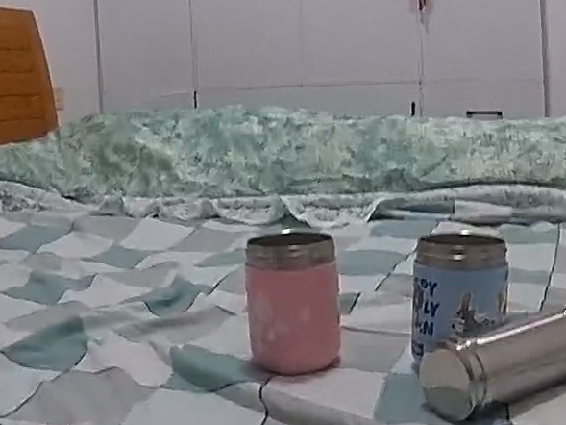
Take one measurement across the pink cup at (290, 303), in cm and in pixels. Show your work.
Actual span ≈ 7.9 cm
Edges: (246, 307), (338, 300)
Apparent span = √((338 − 246)² + (307 − 300)²) = 92 px
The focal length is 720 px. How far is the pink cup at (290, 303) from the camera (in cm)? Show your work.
Depth = focal length × actual span / apparent span = 720 × 7.9 / 92 = 61.8 cm
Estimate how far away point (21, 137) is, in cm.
223.7
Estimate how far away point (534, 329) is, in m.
0.534
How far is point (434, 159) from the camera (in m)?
1.265
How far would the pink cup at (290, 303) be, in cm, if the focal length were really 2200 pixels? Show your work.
Depth = focal length × actual span / apparent span = 2200 × 7.9 / 92 = 188.9 cm
